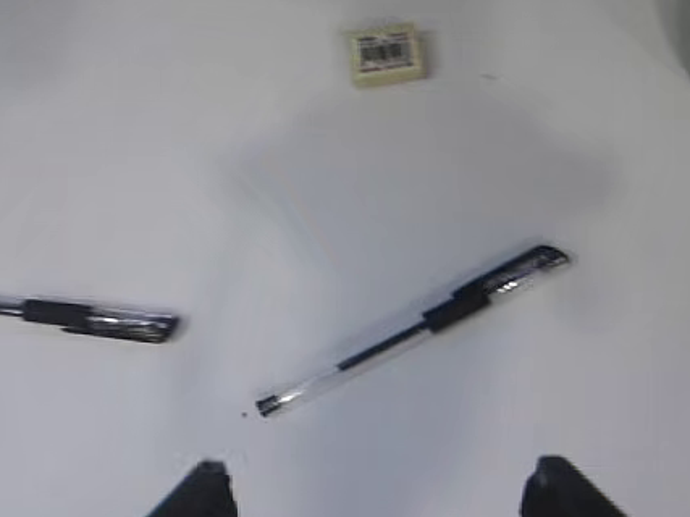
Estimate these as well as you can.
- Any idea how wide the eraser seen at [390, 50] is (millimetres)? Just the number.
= 34
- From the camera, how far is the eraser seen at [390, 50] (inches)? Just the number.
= 14.0
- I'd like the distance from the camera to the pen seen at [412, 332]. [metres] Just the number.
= 0.348
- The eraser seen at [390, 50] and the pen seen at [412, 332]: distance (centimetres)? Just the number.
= 12.6
